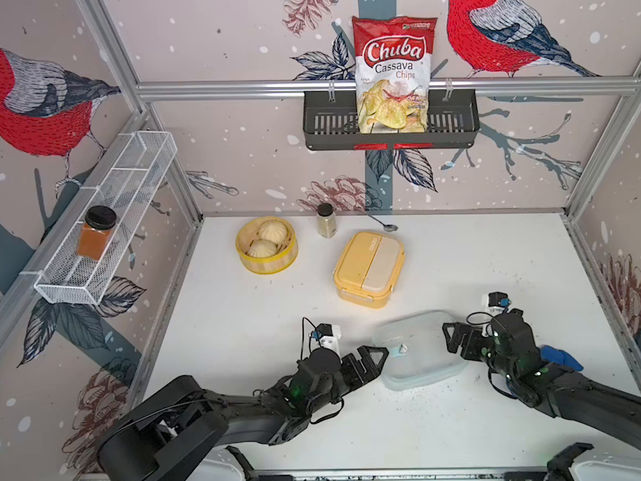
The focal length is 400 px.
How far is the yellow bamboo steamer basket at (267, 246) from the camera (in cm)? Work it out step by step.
True span ≈ 17.2 cm
Endpoints: (267, 216), (267, 275)
Span in pixels = 275 − 216 = 59 px
Depth = focal length × true span ÷ span in pixels = 400 × 17.2 ÷ 59 = 116.6 cm
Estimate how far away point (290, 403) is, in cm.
68.0
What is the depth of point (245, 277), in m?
1.098
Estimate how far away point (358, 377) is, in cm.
75.7
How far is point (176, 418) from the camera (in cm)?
49.4
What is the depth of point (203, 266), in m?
1.110
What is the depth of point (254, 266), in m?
1.078
